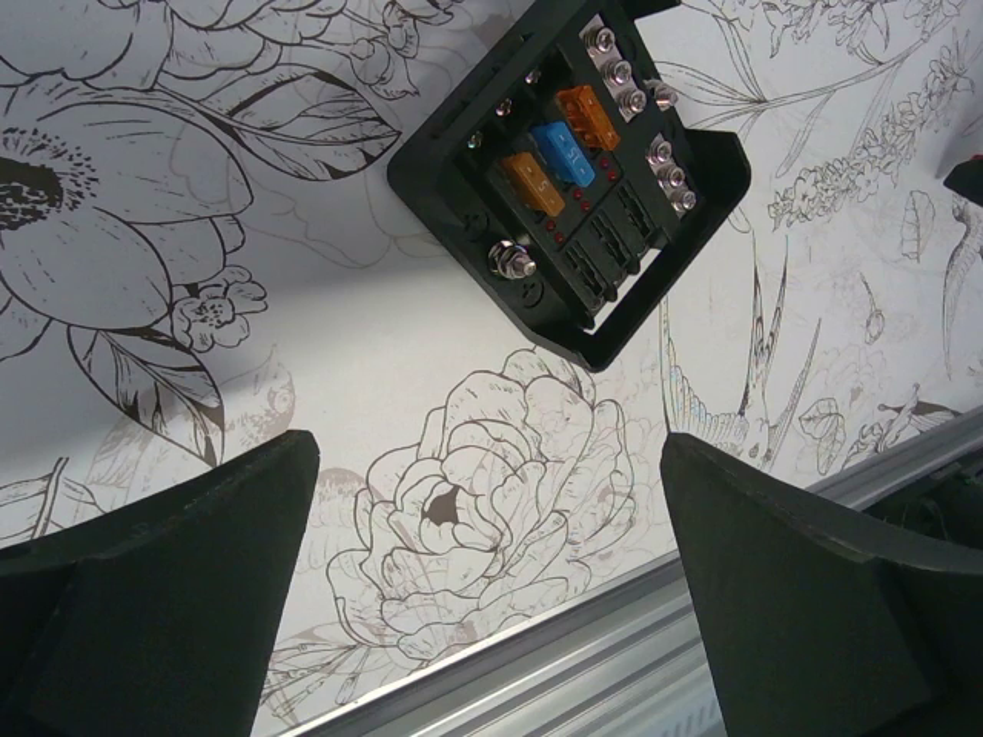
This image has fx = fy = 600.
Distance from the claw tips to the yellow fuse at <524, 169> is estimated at 7 cm.
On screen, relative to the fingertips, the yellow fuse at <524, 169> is higher.
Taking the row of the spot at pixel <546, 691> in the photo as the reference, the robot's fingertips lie above it.
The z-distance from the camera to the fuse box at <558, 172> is 17 cm.
